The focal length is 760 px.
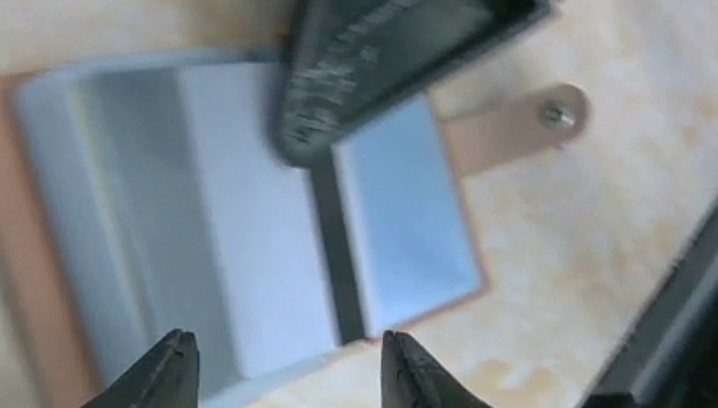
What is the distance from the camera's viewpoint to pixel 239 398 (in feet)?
0.672

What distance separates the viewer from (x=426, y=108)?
0.870 ft

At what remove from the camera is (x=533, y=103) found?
0.945 feet

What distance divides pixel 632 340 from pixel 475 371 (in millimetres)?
97

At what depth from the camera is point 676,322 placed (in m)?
0.353

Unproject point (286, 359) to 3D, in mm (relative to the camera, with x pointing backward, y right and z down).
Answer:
(-209, -20, 43)

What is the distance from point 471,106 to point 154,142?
144mm

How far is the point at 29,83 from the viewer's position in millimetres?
179

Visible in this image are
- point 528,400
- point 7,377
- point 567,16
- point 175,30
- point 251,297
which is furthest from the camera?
point 567,16

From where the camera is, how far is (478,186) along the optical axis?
0.967 ft

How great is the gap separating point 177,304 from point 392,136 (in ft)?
0.325

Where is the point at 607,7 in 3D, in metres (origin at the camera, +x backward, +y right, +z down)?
(-0.366, 0.113, -0.089)

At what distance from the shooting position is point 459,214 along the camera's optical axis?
0.883 feet

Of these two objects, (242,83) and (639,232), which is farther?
(639,232)

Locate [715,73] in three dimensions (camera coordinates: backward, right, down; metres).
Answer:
(-0.419, 0.184, -0.067)

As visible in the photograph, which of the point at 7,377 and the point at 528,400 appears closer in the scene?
the point at 7,377

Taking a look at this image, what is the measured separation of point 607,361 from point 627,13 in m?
0.163

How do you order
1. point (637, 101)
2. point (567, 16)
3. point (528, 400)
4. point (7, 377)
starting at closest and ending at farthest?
point (7, 377) → point (528, 400) → point (567, 16) → point (637, 101)

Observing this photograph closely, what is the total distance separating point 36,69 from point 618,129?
0.845ft

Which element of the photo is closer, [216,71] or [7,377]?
[7,377]

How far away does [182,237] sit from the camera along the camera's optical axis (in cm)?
19.1

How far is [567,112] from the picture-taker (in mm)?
286

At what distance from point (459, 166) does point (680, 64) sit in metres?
0.174
